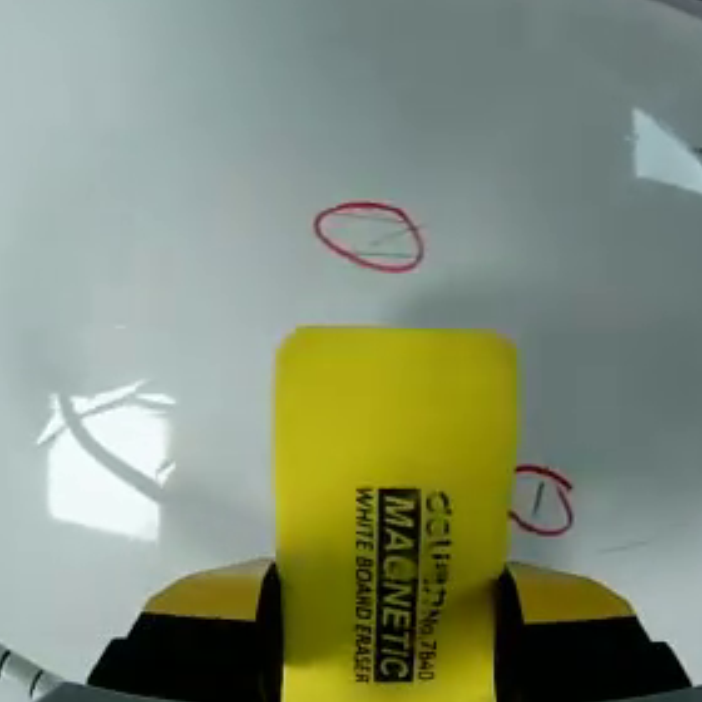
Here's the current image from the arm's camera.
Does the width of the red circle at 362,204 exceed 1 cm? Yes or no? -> Yes
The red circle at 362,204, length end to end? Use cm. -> 3.6
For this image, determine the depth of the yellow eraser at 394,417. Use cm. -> 9.5
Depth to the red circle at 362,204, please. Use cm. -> 17.9
